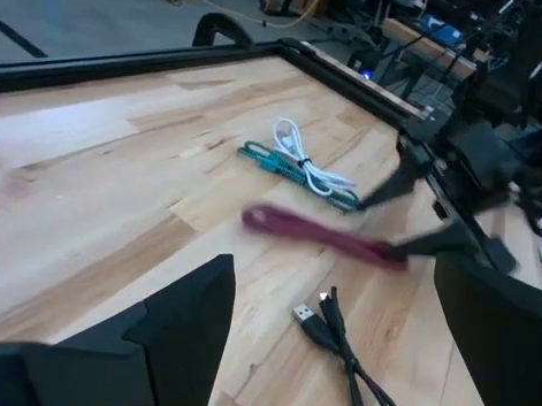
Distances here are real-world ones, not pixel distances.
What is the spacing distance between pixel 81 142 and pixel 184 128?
108 mm

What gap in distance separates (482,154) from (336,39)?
4.676m

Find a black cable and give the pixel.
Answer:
[331,328]

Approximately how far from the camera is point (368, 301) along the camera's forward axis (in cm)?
31.4

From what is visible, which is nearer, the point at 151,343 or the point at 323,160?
the point at 151,343

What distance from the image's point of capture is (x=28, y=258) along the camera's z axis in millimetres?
241

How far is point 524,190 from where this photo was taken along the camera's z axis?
0.319 meters

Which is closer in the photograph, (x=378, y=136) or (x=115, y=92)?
(x=115, y=92)

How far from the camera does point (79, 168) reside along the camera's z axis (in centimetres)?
31.5

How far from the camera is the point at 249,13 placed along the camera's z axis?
3978 mm

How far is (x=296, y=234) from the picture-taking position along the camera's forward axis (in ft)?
1.135

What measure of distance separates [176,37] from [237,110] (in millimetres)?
2691

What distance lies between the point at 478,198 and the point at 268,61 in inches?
18.74

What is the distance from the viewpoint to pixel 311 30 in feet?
14.313

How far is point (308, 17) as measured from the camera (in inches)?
184.92

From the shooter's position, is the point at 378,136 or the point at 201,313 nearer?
the point at 201,313

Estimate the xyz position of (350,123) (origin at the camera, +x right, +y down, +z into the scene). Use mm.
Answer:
(130, -129, 599)

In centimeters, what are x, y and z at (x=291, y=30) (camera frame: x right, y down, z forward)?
(23.2, -187.4, 403.6)
